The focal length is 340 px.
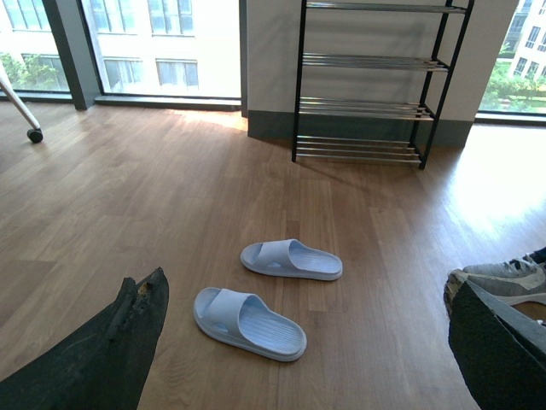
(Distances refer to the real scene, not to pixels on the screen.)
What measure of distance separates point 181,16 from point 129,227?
117.4 centimetres

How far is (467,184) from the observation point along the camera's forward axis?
1.16 meters

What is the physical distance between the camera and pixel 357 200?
3.507 ft

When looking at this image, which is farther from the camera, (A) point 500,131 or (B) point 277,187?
(A) point 500,131

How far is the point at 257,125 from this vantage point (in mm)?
1398

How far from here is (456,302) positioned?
0.09 metres

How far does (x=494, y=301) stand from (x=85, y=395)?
0.09 m

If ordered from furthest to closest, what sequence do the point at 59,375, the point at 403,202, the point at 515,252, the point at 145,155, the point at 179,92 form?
the point at 179,92 → the point at 145,155 → the point at 403,202 → the point at 515,252 → the point at 59,375

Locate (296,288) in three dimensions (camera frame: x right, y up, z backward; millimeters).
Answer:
(54, -177, -767)

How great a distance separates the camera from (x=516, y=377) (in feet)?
0.24

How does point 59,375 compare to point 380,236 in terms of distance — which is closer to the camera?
point 59,375

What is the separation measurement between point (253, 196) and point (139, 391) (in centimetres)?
100.5

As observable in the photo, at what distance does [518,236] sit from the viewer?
914mm

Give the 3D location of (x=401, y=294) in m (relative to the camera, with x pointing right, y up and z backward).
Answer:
(0.283, -0.186, -0.746)

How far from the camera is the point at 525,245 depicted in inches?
34.73

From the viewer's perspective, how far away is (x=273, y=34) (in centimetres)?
118.4

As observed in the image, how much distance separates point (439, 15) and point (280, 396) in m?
1.22
